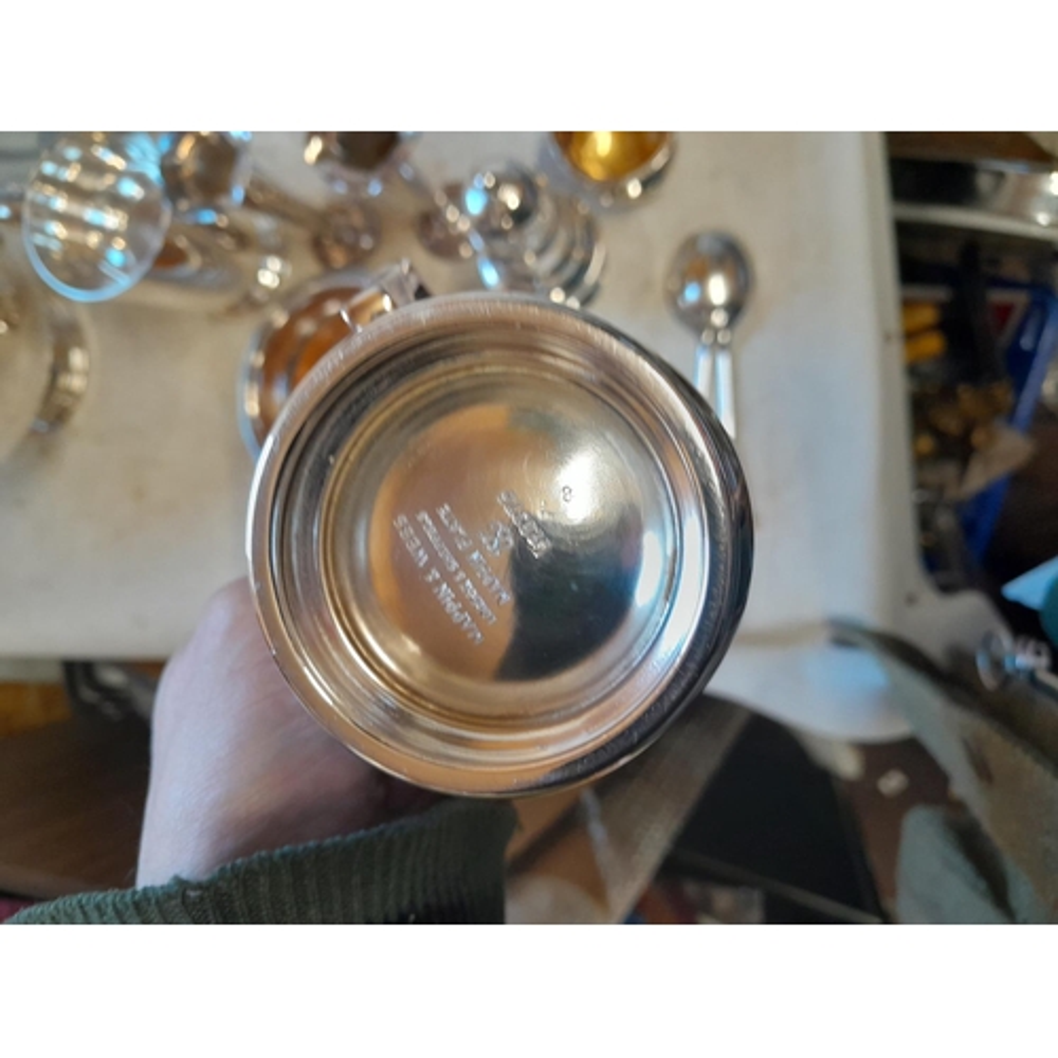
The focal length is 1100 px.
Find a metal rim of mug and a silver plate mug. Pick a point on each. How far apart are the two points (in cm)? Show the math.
Metal rim of mug: at (690, 451), depth: about 18.6 cm
Silver plate mug: at (498, 542), depth: about 19.9 cm
Offset across the image: about 3.6 cm
Depth offset = 19.9 - 18.6 = 1.3 cm
Straight-line distance = sqrt(offset across the image^2 + depth offset^2) = sqrt(3.6^2 + 1.3^2) = 3.8 cm
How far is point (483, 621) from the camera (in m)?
0.203
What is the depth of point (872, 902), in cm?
27.8
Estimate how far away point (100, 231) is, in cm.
25.3
